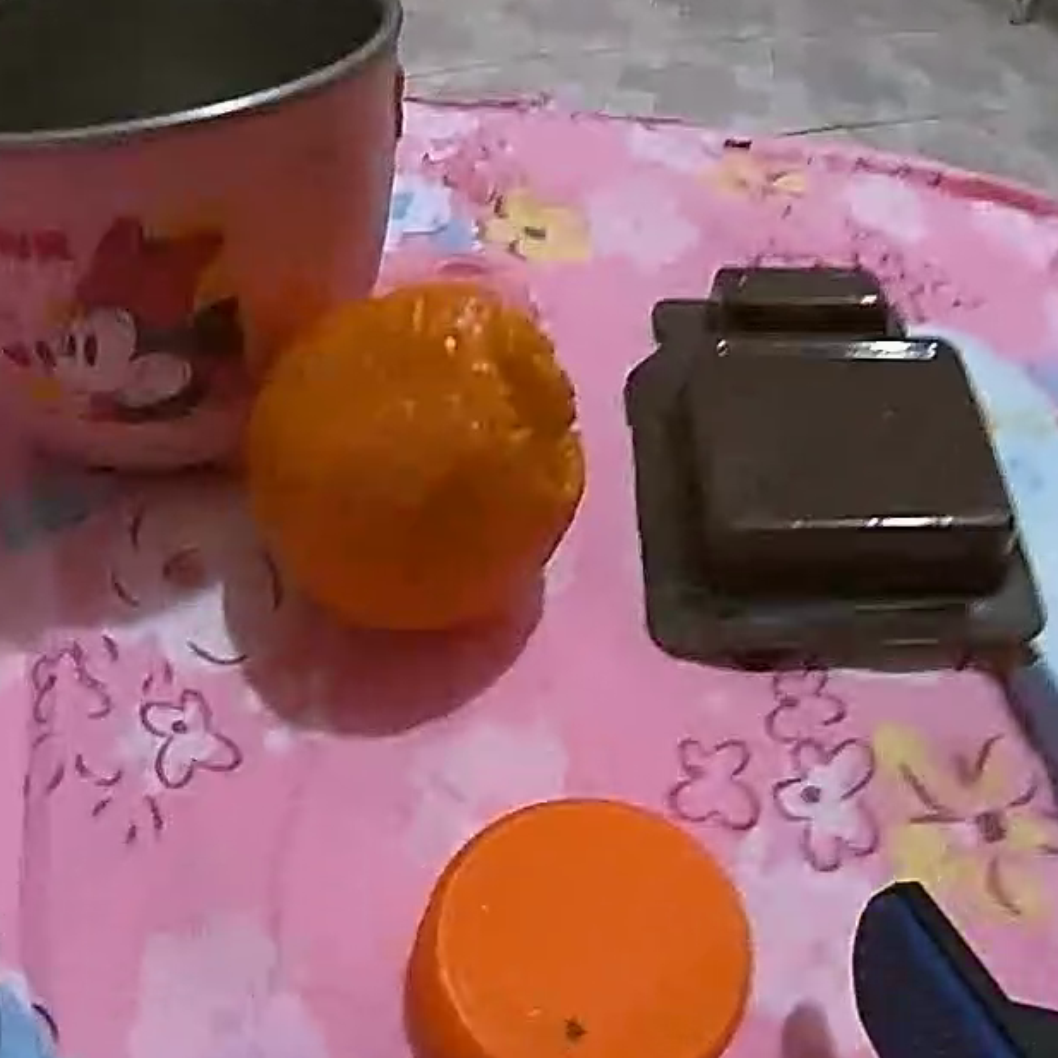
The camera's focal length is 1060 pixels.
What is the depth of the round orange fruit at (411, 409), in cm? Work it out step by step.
Actual span ~ 4.5 cm
Endpoints: (408, 282), (417, 634)
Apparent span = sqrt((417 - 408)**2 + (634 - 282)**2) = 352 px
Distance = focal length * actual span / apparent span = 1060 * 4.5 / 352 = 13.6 cm
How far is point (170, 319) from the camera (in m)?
0.134
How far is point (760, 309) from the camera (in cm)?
17.9
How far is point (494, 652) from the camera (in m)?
0.152
